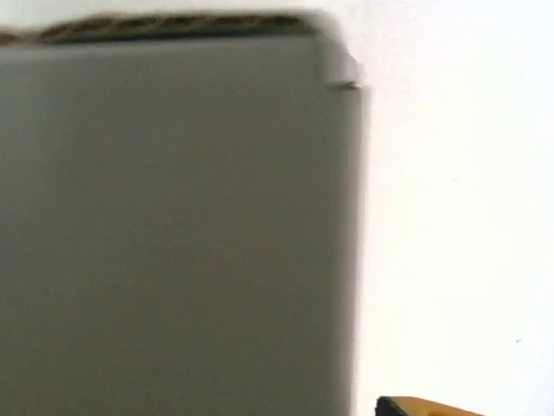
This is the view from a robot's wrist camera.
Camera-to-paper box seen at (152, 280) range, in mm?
~48 millimetres.
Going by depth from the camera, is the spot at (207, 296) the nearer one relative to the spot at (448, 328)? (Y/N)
Y.
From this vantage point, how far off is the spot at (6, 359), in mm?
~46 millimetres.
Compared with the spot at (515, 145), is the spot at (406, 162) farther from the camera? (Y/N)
N.
